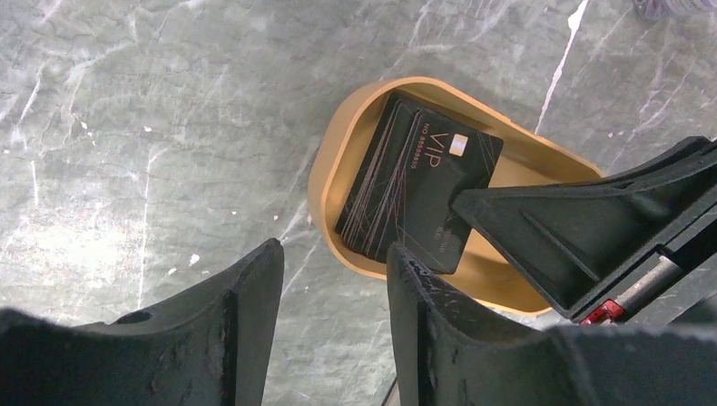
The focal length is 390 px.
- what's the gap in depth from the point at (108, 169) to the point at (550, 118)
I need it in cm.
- 8.5 cm.
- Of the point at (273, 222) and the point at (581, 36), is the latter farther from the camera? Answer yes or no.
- Yes.
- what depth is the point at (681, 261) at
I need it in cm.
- 16.5 cm.
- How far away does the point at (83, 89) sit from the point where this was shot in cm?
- 17.4 cm.
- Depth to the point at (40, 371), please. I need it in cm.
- 3.7 cm.
